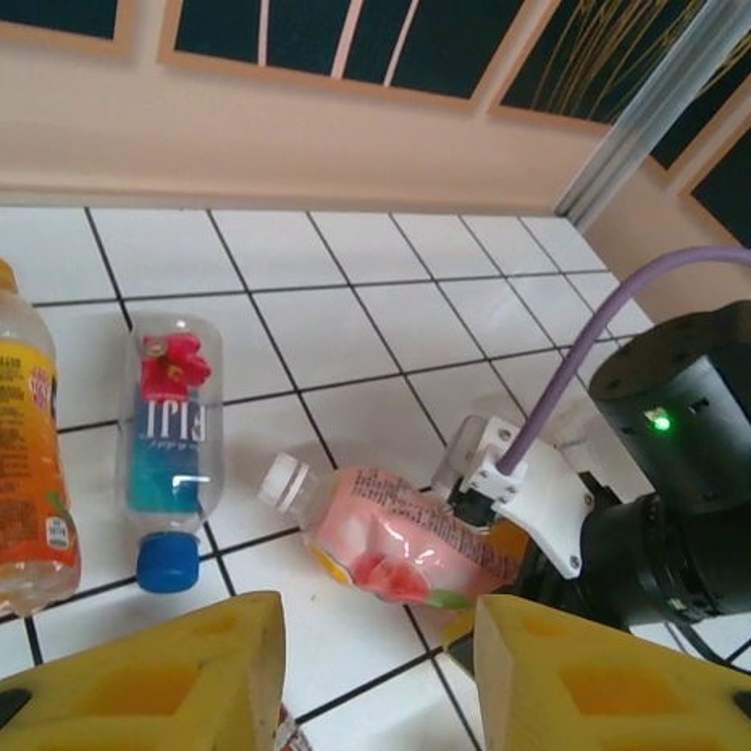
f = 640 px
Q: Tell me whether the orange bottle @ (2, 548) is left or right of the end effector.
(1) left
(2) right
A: (1) left
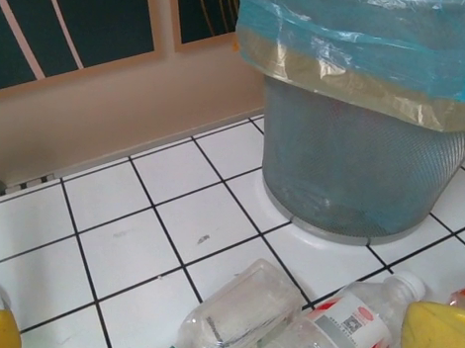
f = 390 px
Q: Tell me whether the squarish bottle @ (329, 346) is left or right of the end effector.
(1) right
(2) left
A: (1) right
